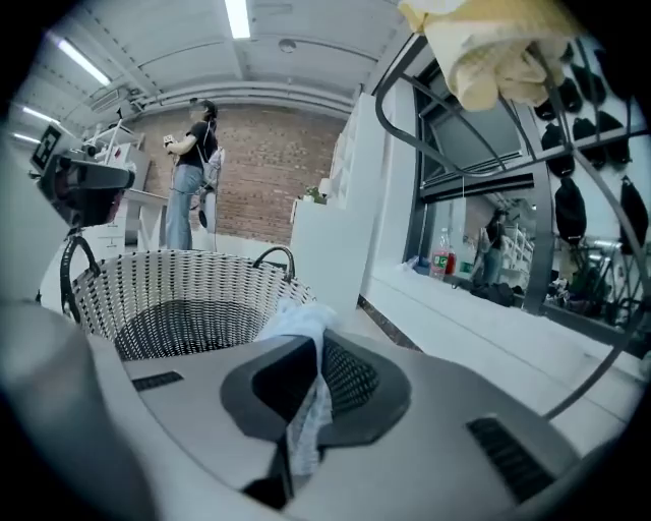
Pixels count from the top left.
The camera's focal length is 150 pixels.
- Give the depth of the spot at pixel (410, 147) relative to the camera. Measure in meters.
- 1.088 m
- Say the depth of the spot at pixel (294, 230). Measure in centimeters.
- 104.8 cm
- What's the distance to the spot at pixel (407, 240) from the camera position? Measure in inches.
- 46.6 in
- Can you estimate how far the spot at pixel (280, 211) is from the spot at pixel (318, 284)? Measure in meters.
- 1.393 m
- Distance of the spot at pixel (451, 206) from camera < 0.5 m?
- Nope
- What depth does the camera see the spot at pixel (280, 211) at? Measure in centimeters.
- 208.4 cm
